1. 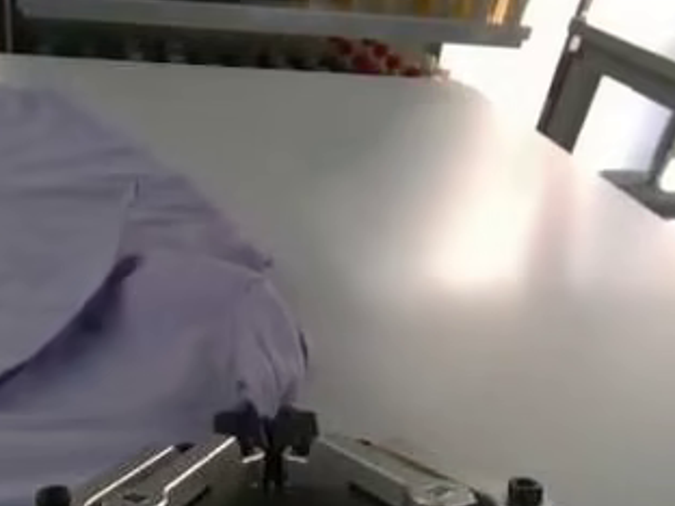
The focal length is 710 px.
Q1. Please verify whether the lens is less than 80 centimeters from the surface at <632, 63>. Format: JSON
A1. {"value": false}

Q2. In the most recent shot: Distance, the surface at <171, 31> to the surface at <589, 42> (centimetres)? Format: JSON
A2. {"value_cm": 74.0}

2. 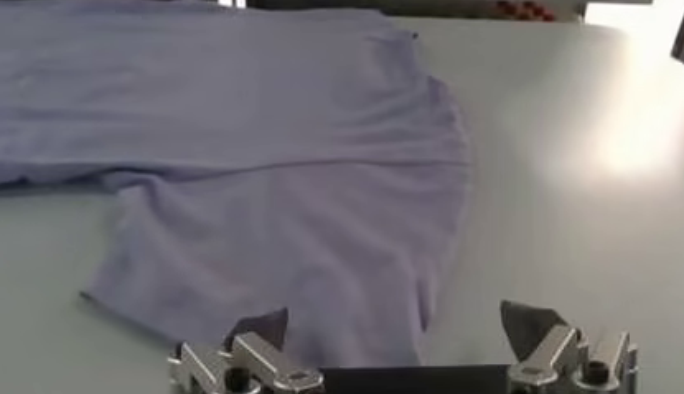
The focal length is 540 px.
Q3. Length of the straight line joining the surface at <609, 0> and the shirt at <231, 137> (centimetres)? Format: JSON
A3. {"value_cm": 112.0}

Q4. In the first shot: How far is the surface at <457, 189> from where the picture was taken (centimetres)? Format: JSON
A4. {"value_cm": 51.6}

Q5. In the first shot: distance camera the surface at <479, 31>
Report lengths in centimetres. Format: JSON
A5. {"value_cm": 129.4}

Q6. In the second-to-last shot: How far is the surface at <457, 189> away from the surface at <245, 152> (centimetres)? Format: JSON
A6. {"value_cm": 15.2}

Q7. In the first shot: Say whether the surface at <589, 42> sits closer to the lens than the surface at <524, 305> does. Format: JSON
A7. {"value": false}

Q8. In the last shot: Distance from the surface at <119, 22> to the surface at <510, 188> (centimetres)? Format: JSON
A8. {"value_cm": 42.4}

